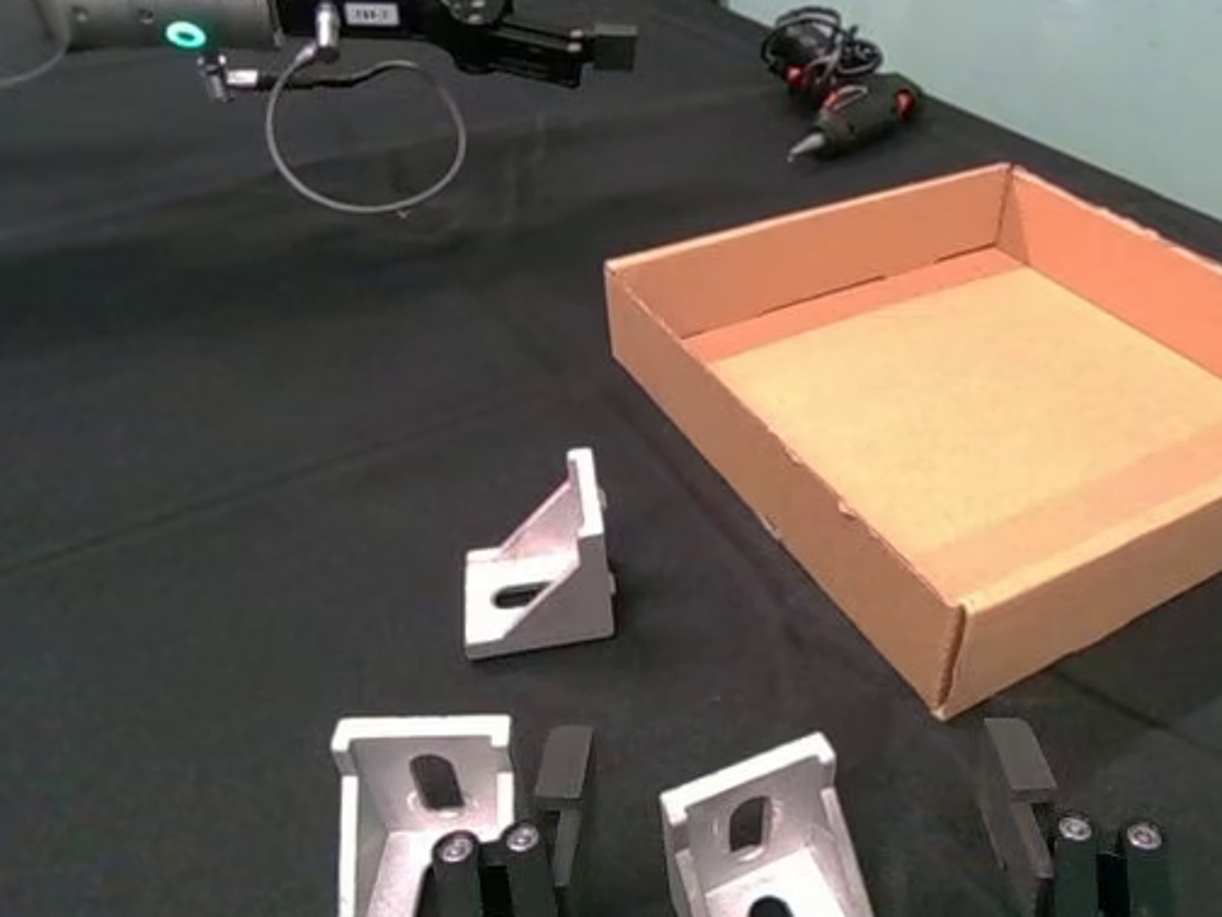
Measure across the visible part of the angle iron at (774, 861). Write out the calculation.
Physical size ≈ 3.7 cm
Edges: (671, 888), (852, 842)
Size in the image = √((852 - 671)² + (888 - 842)²) = 187 px
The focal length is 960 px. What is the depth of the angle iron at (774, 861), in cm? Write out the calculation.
Depth = focal length · physical size / size in the image = 960 · 3.7 / 187 = 19.0 cm
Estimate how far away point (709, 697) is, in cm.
24.8
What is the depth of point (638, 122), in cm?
58.9
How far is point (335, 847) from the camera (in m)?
0.214
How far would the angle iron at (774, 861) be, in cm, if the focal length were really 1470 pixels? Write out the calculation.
Depth = focal length · physical size / size in the image = 1470 · 3.7 / 187 = 29.1 cm
